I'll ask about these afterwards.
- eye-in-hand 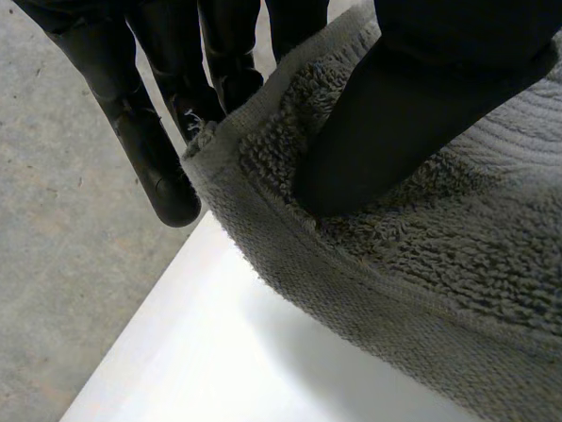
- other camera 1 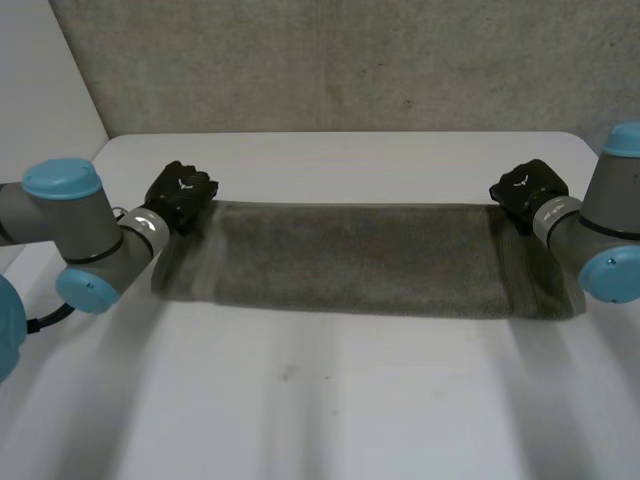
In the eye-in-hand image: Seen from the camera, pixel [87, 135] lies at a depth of 18.1 inches.
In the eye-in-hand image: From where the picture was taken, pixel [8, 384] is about 17.0 inches away.
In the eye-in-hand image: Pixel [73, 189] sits 17.9 inches from the camera.
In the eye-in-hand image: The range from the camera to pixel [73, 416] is 16.7 inches.
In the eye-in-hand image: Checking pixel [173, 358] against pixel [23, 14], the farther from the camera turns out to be pixel [23, 14].
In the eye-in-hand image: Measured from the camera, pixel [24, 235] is 17.0 inches away.
